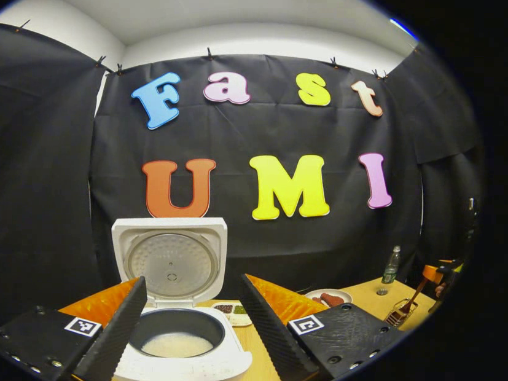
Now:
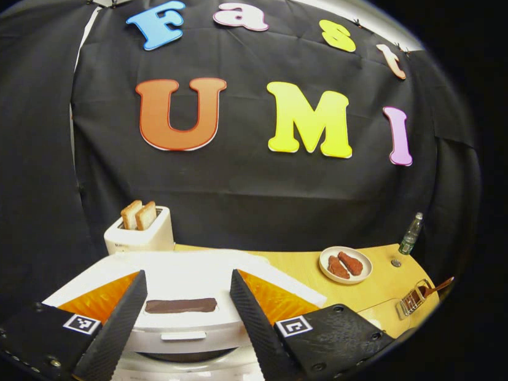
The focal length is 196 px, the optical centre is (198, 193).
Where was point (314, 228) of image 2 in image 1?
[301, 279]
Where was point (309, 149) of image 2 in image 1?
[289, 214]
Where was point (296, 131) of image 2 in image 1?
[276, 200]
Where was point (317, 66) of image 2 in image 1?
[293, 131]
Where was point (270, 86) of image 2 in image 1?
[252, 162]
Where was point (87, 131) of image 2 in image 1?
[103, 203]
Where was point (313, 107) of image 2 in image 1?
[290, 175]
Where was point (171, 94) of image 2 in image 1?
[170, 175]
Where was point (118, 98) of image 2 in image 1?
[128, 175]
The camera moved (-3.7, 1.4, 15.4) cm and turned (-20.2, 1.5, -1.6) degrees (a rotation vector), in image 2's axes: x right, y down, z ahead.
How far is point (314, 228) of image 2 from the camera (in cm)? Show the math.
Match in image 1: (301, 279)
Lens distortion: too large to triangulate
Depth ~ 69.9 cm
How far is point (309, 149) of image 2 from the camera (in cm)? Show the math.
Match in image 1: (289, 214)
Lens distortion: too large to triangulate
Depth ~ 63.2 cm
